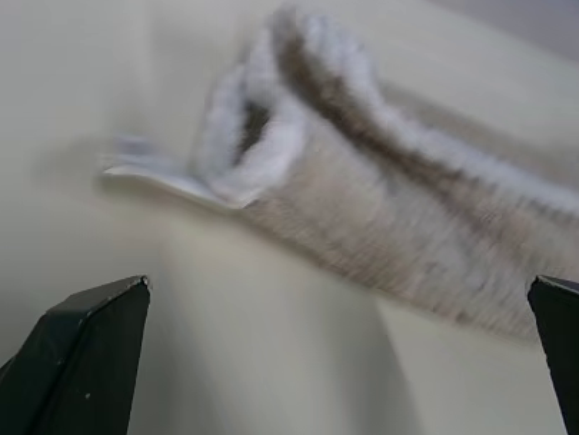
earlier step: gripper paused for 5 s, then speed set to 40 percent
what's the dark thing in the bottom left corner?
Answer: it looks like one of the gripper's black fingers.
Tell me how far into the scene the point at (x=270, y=96) sits, measured from the camera. (Unit: centimetres) Answer in JSON.
Answer: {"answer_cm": 16.7}
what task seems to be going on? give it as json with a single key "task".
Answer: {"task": "handling or picking up a towel"}
quick q: the point at (x=280, y=63) farther from cam than the point at (x=196, y=172)? Answer in JSON.
Answer: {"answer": true}
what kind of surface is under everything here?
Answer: it's a smooth, pale, off-white surface.
Work out how far the towel located at (x=439, y=229) is from the camera's viewpoint. (Unit: centimetres) Answer in JSON.
Answer: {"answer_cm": 18.3}
The point at (x=129, y=395) and the point at (x=475, y=209): how much farther off is the second one? (Unit: centimetres) Answer in JSON.
Answer: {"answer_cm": 10.5}
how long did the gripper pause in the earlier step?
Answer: 5 s
